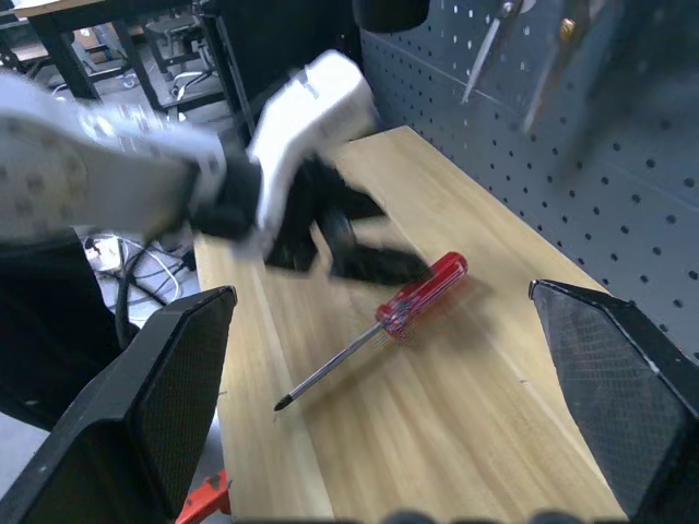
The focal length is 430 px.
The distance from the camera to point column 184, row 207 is 8.6 in.
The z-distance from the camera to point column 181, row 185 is 8.3 in.
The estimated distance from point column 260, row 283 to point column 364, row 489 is 7.8 in.
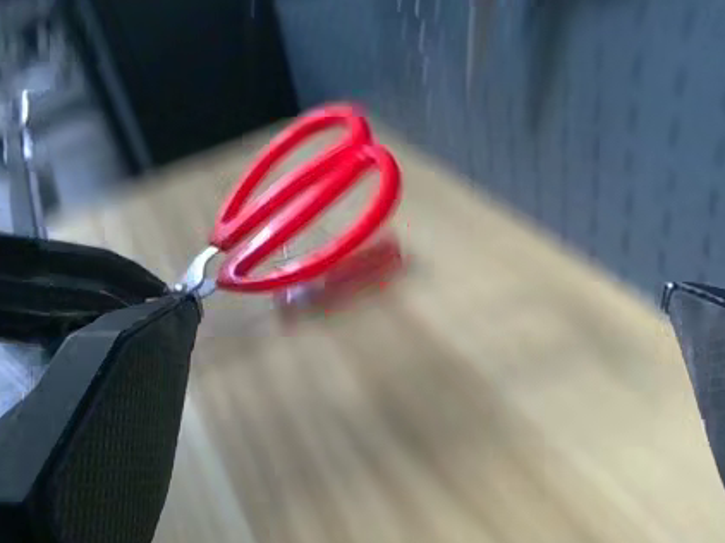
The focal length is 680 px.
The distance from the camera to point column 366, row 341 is 15.3 in.
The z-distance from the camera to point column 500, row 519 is 11.1 in.
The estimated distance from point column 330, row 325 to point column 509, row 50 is 7.4 in.
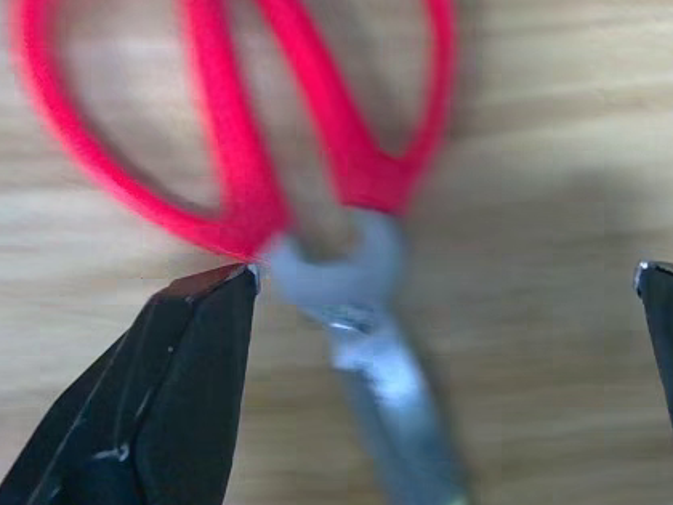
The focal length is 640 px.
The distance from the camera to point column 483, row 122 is 5.3 in.
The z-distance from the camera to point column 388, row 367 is 4.9 in.
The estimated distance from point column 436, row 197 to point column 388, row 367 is 1.4 in.
